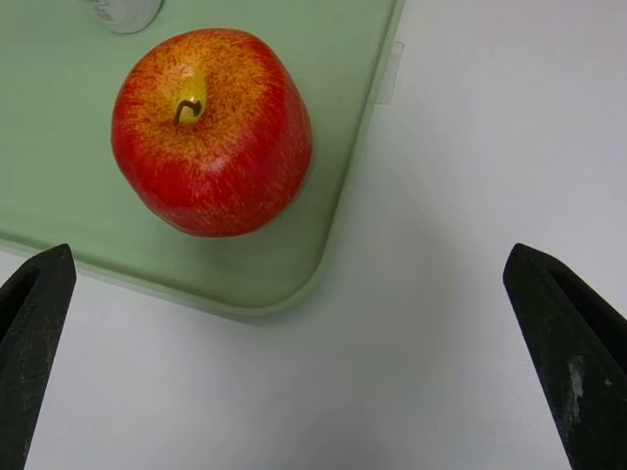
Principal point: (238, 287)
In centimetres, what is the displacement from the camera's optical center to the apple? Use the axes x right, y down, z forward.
[-1.0, -5.9, 20.0]

